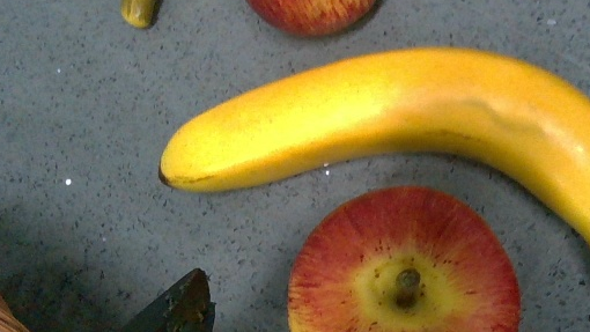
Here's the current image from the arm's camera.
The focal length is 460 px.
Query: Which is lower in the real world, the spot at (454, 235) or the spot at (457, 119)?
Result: The spot at (457, 119)
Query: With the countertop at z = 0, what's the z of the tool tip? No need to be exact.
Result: 8 centimeters
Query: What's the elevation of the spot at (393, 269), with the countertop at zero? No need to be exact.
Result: 7 centimeters
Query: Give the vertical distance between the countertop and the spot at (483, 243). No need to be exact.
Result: 6 centimeters
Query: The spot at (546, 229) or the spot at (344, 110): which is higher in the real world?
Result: The spot at (344, 110)
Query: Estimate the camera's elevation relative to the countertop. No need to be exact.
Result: 18 centimeters
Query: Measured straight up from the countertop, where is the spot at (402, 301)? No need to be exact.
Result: 7 centimeters
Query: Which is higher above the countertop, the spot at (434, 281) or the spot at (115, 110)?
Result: The spot at (434, 281)
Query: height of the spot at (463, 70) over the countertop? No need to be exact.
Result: 4 centimeters
